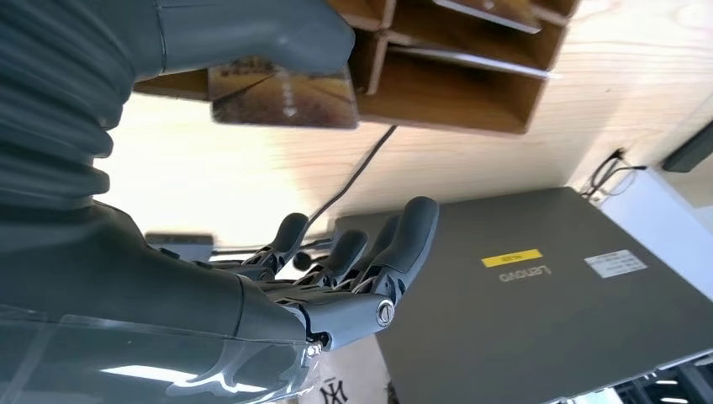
<question>I'm wondering how far point (192, 127) is from point (652, 77). (Unit: cm)</question>
<answer>49.6 cm</answer>
<question>how far between point (595, 49) and point (424, 320)
(Unit: cm)</question>
<answer>31.6 cm</answer>
<question>Work out how far point (437, 259) is from the camera's viewpoint. (Unit: cm)</question>
<answer>41.0 cm</answer>
<question>Which has the lower depth value, point (595, 49) or point (652, 77)?</question>
<answer>Point (595, 49)</answer>
